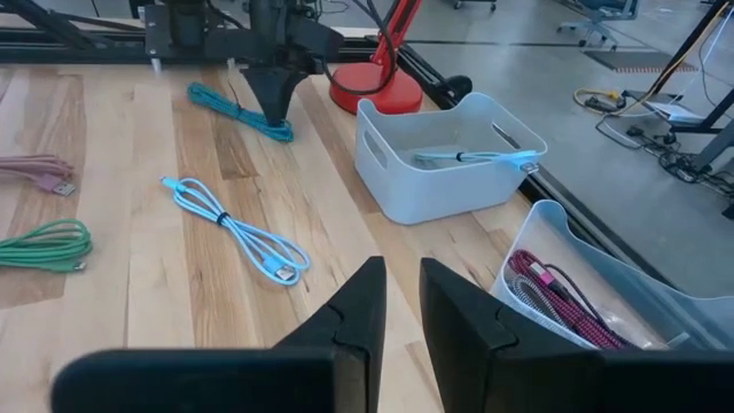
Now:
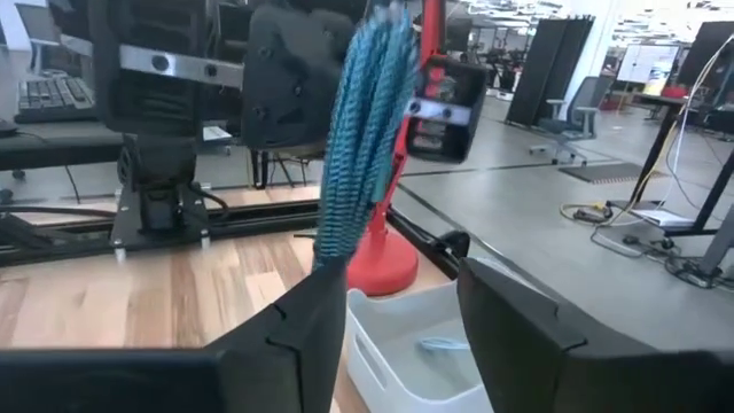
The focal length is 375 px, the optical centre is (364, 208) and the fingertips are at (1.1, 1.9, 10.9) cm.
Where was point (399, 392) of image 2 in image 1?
[396, 166]
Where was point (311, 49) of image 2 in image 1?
out of view
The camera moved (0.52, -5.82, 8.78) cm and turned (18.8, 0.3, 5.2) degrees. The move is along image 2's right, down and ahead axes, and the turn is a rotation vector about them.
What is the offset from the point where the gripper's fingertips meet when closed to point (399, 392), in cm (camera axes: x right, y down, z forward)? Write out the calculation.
In image 1: (396, 166)
Lens distortion: small
Without the rotation = (396, 166) rotated by (-18.8, -0.3, -5.2) degrees = (396, 288)
Disparity in y = 288 - 392 = -104 px
Pixels from centre = 288 - 208 = 80 px
Depth = (focal length × move down - pixels from centre × move ahead) / disparity = (375 × (-5.82) - 80 × 8.78) / (-104) = (-2182.5 - 702.4) / (-104) = -2884.9 / (-104) = 27.7 cm
Right of the camera = (x - centre x) × depth / focal length = (399 - 364) × 27.7 / 375 = 2.6 cm
Down from the camera = (y - centre y) × depth / focal length = (392 - 208) × 27.7 / 375 = 13.6 cm
From the fingertips = (right, down, depth) - fingertips = (2.6, 13.6, 27.7) - (1.1, 1.9, 10.9) = (1.5, 11.7, 16.8) cm
Between the fingers? no
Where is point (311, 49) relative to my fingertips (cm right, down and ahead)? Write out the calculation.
In image 1: out of view, so can't triangulate
Estimated depth ≈ 15.0 cm
Right of the camera = (x - centre x) × depth / focal length = (311 - 364) × 15.0 / 375 = -2.1 cm
Down from the camera = (y - centre y) × depth / focal length = (49 - 208) × 15.0 / 375 = -6.4 cm
From the fingertips = (right, down, depth) - fingertips = (-2.1, -6.4, 15.0) - (1.1, 1.9, 10.9) = (-3.2, -8.3, 4.1) cm
Between the fingers? no
